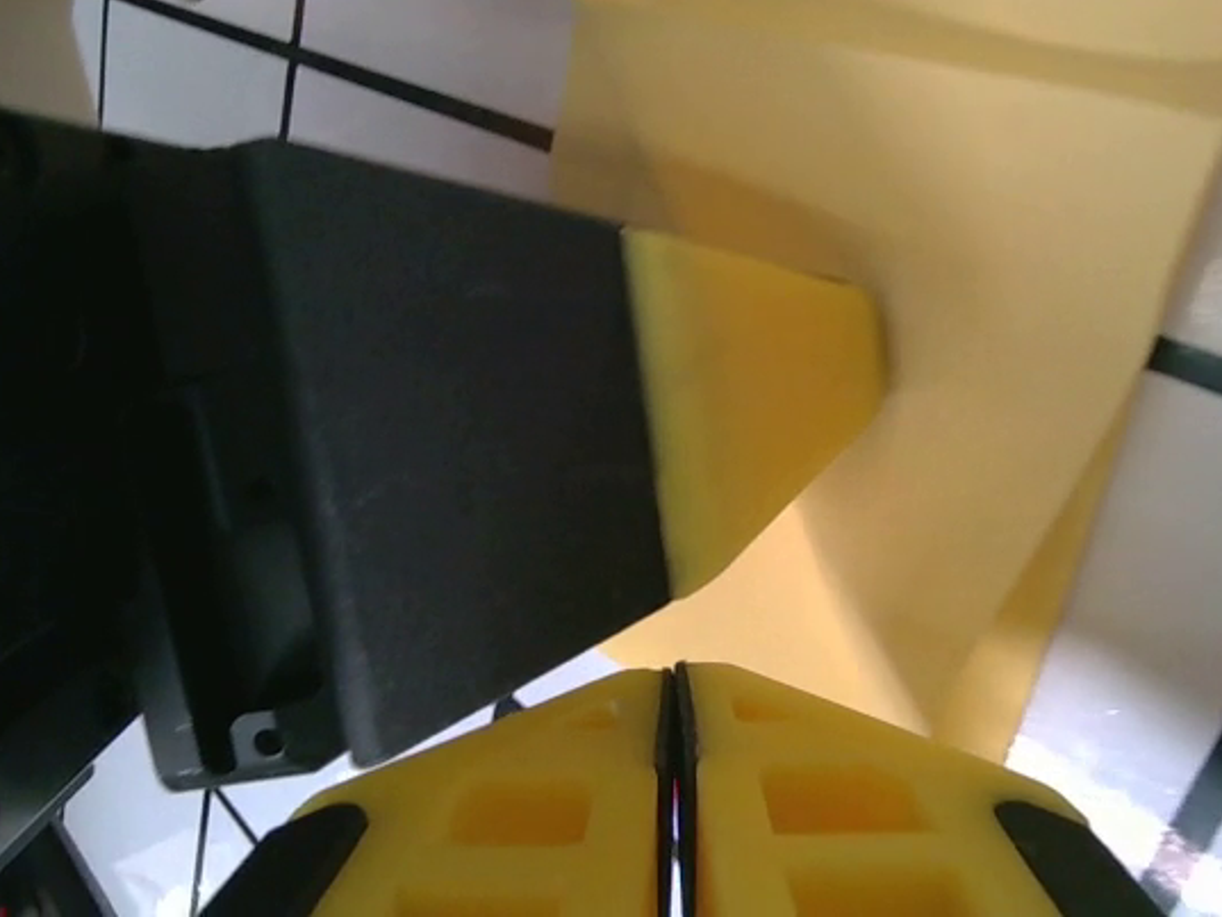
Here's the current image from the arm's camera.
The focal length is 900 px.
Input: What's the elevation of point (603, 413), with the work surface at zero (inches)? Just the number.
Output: 1.9
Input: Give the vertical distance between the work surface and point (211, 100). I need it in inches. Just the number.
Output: 0.0
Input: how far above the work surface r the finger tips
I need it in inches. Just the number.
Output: 1.5
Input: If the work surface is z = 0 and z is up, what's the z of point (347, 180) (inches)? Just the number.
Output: 2.5
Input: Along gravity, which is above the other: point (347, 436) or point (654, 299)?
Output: point (347, 436)
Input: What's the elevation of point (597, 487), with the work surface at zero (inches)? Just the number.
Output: 1.9
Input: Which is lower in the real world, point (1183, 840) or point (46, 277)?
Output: point (1183, 840)
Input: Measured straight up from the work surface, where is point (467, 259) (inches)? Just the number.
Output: 2.2
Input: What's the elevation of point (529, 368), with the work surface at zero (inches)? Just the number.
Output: 2.1
